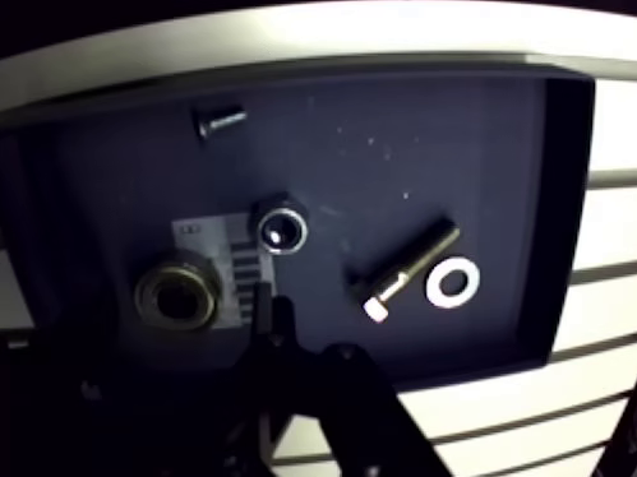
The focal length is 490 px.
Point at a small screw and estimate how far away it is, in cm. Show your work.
Location: (215, 123)
Opposite edges: (198, 130), (242, 109)
Apparent size = √((242 − 198)² + (130 − 109)²) = 49 px
True size ≈ 1.6 cm
Distance = focal length × true size / apparent size = 490 × 1.6 / 49 = 16.0 cm
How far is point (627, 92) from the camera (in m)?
0.161
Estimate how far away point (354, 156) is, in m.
0.169
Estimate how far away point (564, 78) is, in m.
0.143
